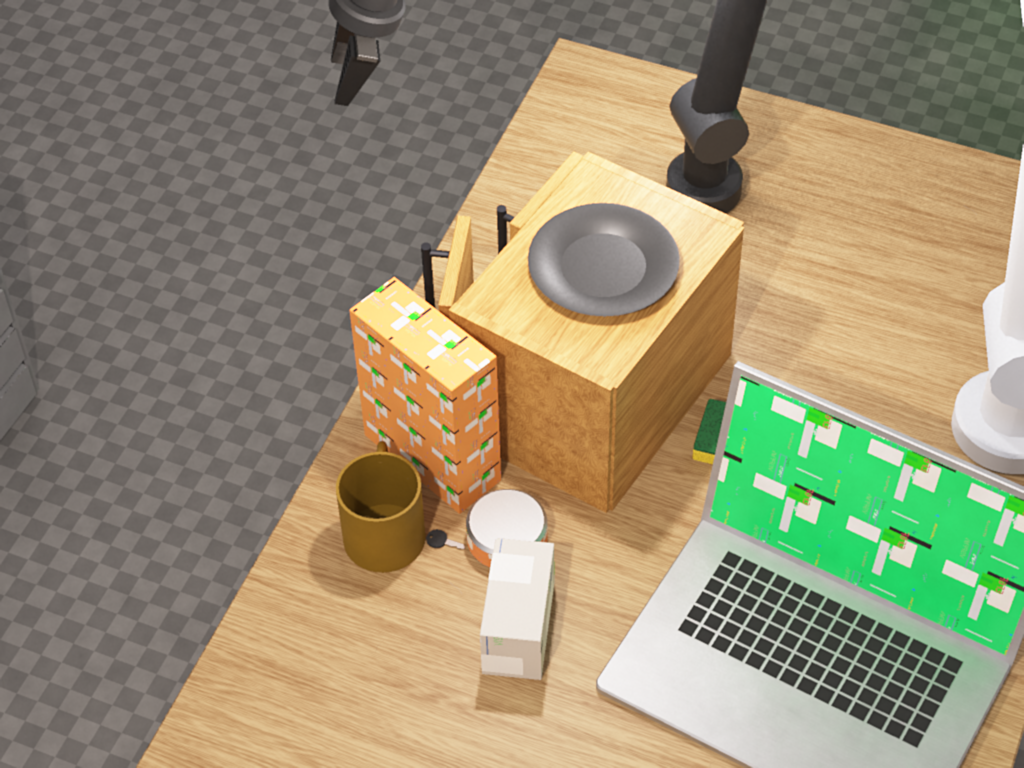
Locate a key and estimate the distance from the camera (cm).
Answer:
(441,540), 219.4 cm

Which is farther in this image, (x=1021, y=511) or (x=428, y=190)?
(x=428, y=190)

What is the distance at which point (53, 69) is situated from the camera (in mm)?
3923

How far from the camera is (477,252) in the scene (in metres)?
2.45

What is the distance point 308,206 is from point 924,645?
1867mm

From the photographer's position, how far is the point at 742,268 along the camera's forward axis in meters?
2.43

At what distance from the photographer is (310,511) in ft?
7.30

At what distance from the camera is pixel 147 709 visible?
307.1 cm

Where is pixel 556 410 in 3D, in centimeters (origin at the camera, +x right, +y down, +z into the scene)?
(4.5, 2.7, 213.3)

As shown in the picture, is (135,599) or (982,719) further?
(135,599)

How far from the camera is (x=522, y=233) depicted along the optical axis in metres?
2.18

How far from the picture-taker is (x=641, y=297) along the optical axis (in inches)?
83.04

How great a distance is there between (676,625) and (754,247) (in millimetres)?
536

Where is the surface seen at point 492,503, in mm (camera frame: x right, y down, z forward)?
(-20, 125, 2184)

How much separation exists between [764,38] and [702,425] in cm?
184.2

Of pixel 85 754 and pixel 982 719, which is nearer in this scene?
pixel 982 719

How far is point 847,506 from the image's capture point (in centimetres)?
207.9

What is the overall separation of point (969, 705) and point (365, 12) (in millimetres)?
905
